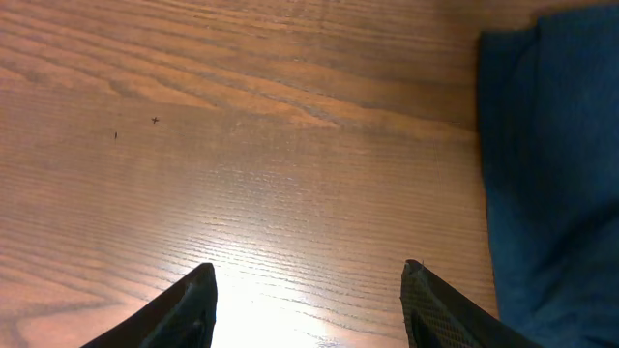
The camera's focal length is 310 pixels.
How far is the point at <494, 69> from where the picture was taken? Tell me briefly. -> Estimated at 10.2 in.
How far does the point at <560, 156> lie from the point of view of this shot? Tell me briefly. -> About 9.7 in.
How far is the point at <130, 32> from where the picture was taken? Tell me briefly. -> Around 11.0 in.
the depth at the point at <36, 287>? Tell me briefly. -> Somewhere near 10.8 in.
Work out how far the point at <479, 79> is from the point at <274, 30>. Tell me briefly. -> Approximately 7.0 in.
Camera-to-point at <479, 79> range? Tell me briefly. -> Approximately 10.3 in.
